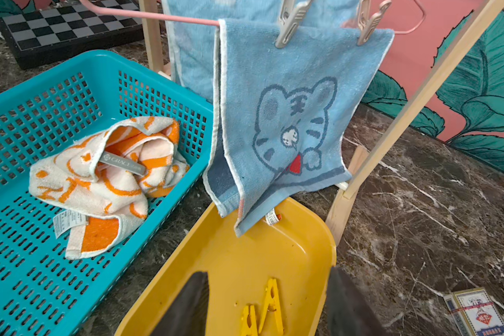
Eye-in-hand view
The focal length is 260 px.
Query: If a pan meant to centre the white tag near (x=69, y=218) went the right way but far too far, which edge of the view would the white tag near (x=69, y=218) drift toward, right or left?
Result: right
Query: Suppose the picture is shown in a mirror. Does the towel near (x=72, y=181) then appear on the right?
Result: yes
